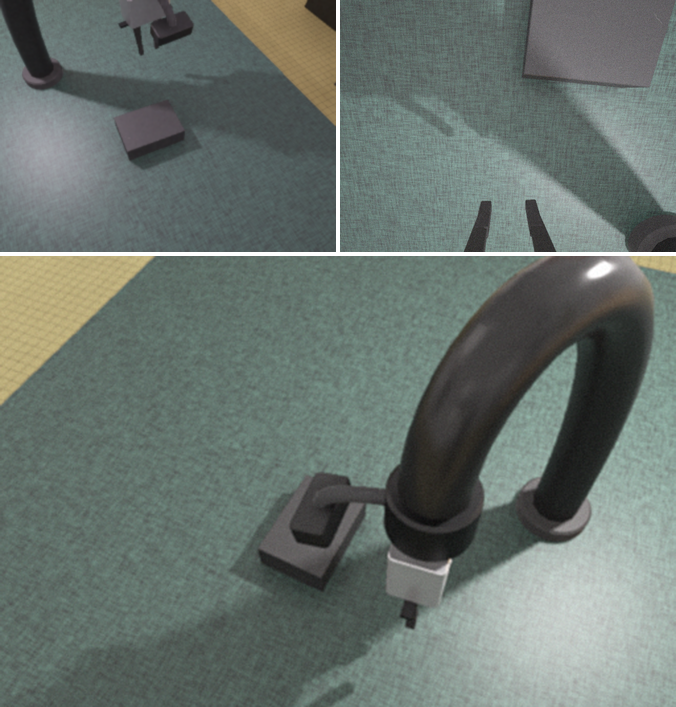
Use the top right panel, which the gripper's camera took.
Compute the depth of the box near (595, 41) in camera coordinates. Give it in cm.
13.7 cm
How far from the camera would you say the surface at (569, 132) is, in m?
0.197 m
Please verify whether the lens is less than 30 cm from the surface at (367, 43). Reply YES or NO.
YES
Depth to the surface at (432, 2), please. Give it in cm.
16.8 cm
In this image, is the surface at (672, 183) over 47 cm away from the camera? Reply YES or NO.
NO
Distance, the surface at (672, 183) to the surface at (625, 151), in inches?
3.3 in
